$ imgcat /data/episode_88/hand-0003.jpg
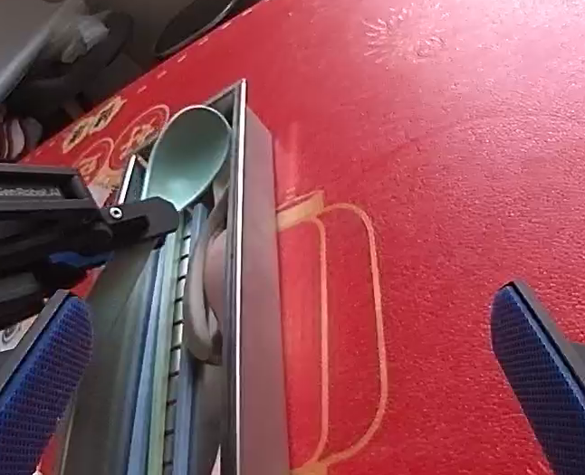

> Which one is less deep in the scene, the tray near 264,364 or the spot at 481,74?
The tray near 264,364 sits closer.
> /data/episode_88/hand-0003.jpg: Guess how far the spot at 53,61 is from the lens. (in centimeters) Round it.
That's 107 cm.
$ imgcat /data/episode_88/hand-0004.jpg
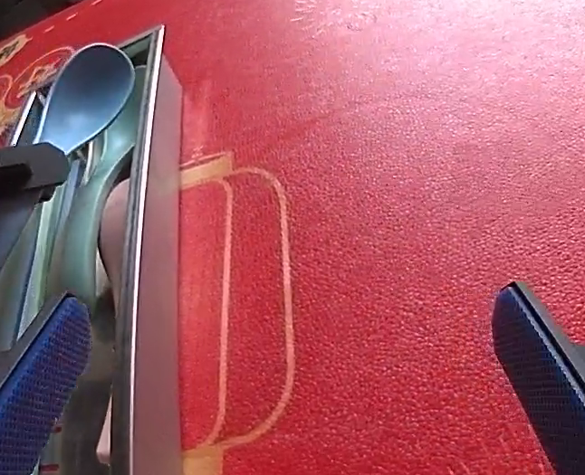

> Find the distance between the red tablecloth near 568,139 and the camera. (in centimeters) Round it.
That's 20 cm.
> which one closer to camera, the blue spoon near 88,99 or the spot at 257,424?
The spot at 257,424.
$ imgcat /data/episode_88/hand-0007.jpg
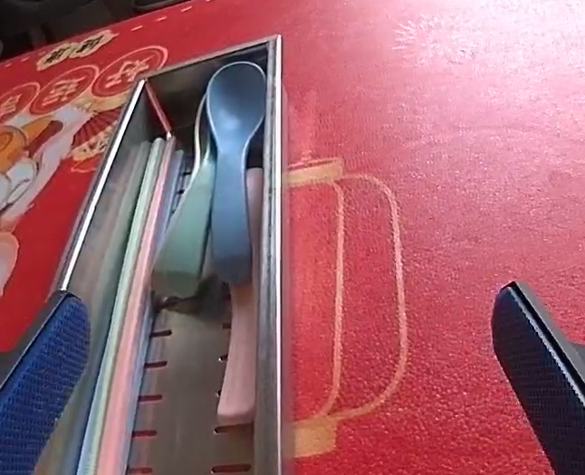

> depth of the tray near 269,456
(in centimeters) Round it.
Looks like 14 cm.
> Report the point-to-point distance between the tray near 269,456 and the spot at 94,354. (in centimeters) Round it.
About 11 cm.
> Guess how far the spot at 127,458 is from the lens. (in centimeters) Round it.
About 19 cm from the camera.
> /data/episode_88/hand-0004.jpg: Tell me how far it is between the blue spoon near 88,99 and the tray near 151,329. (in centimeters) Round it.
Looks like 13 cm.
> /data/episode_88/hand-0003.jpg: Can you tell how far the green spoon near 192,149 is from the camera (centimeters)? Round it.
29 cm, roughly.
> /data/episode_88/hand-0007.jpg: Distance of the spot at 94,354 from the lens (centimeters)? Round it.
Approximately 21 cm.
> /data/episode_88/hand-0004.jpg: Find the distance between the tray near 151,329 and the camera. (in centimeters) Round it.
It's 18 cm away.
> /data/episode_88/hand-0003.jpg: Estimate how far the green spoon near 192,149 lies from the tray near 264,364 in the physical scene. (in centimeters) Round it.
Looks like 13 cm.
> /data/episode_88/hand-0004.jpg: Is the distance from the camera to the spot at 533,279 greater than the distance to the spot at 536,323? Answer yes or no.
Yes
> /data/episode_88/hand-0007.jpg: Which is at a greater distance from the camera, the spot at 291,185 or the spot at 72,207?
The spot at 72,207 is further.
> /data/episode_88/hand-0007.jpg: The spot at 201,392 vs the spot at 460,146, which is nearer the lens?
Going with the spot at 201,392.
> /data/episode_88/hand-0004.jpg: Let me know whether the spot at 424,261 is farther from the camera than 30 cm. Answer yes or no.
No
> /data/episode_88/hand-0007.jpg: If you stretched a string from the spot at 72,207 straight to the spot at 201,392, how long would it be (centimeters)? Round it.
Approximately 17 cm.
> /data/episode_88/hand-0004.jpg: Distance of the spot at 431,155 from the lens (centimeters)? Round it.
The camera is 22 cm from the spot at 431,155.
